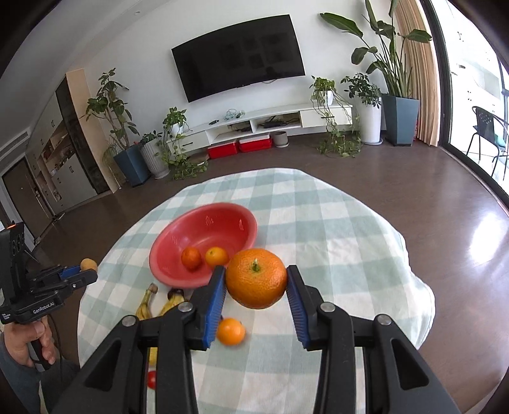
How much jaw opening does the tangerine @ [255, 279] require (inches)? Leave out the unit.
1.4

Is the red plastic colander bowl @ [228, 226] nearer to the camera than the tangerine @ [255, 279], or the other way round?
tangerine

What is the Euclidean distance between the tangerine @ [255, 279] and the red plastic colander bowl @ [228, 226] (inches)? Leave out the unit.
10.9

